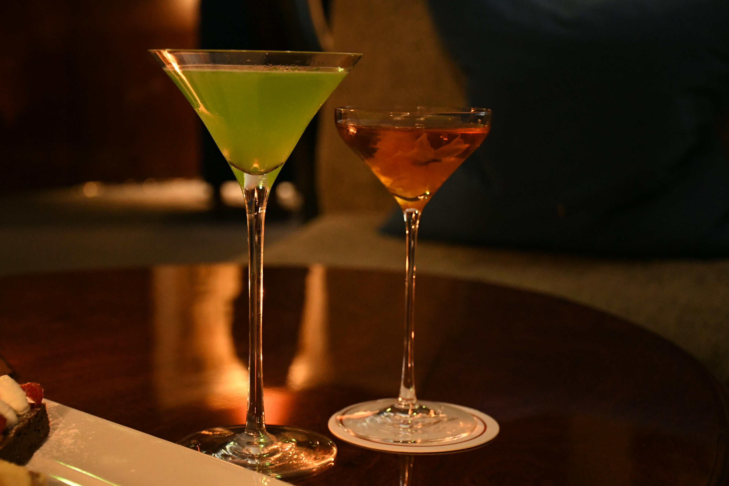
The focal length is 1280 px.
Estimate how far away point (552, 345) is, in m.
0.87
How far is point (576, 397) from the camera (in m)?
0.76
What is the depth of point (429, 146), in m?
0.72
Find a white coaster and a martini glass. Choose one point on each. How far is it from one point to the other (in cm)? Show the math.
White coaster: pixel (457, 444), depth ≈ 67.5 cm
Martini glass: pixel (255, 157), depth ≈ 67.7 cm
Gap across the image ≈ 18.5 cm
Depth gap = 67.7 - 67.5 = 0.2 cm
Distance = sqrt(gap across the image^2 + depth gap^2) = sqrt(18.5^2 + 0.2^2) = 18.5 cm
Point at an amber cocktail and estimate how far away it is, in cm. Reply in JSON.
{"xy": [410, 184], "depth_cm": 74.1}
